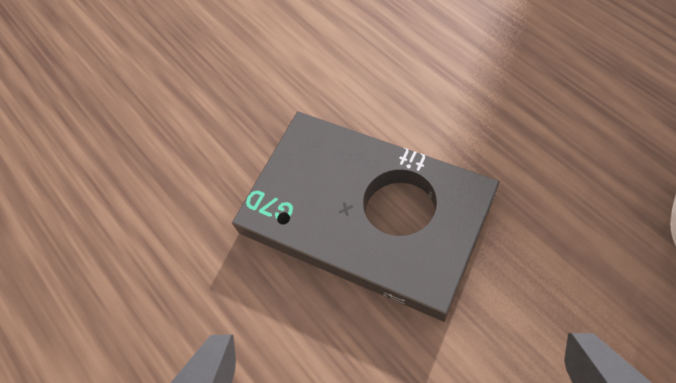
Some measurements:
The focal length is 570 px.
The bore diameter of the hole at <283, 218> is 0.5 cm.
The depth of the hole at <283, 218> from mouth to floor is 0.9 cm.
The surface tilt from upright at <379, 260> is 90°.
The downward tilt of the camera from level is 63°.
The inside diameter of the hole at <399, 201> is 2.8 cm.
